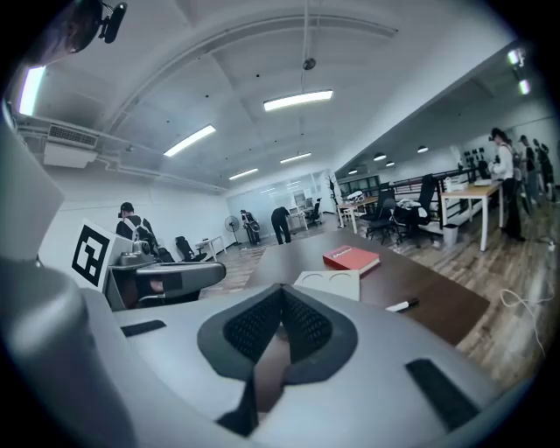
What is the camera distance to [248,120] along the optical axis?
284.3cm

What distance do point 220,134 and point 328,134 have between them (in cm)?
377.9

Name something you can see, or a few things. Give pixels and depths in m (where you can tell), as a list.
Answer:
- book (350, 258): 0.564 m
- marker (403, 305)
- box (331, 283): 0.416 m

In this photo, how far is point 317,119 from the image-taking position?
130.95 inches

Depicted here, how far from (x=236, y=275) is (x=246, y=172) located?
3728mm

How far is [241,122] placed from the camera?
9.289ft

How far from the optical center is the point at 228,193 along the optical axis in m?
5.933

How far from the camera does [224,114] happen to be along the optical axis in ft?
7.723

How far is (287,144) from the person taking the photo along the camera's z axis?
4.744m

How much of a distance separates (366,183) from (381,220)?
450.1 cm

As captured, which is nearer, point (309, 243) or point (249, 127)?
point (309, 243)

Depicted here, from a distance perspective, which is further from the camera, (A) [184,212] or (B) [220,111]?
(A) [184,212]

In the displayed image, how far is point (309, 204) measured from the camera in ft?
18.576

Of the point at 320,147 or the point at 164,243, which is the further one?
the point at 320,147

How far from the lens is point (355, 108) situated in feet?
7.814

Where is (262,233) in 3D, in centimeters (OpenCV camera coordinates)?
(-86.2, 51.0, 594.5)

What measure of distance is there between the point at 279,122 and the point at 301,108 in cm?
77.4

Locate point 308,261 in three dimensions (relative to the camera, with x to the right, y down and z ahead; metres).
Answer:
(0.158, 0.234, 0.762)
